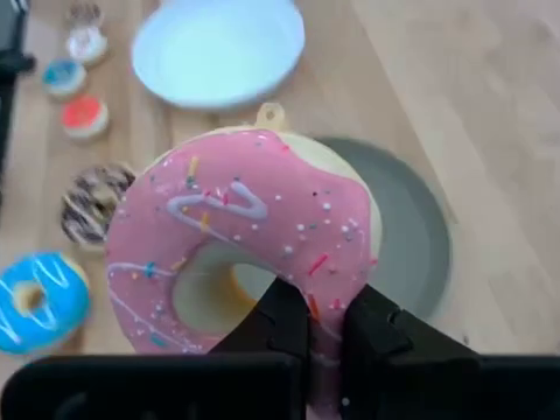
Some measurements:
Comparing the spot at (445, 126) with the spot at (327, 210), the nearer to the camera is the spot at (327, 210).
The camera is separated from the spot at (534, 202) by 32.2cm.
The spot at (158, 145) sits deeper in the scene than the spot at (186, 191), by 29.6cm.
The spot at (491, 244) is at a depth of 30.9cm.
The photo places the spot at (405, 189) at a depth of 33.1cm.
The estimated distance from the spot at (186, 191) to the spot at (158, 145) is 31.9cm.
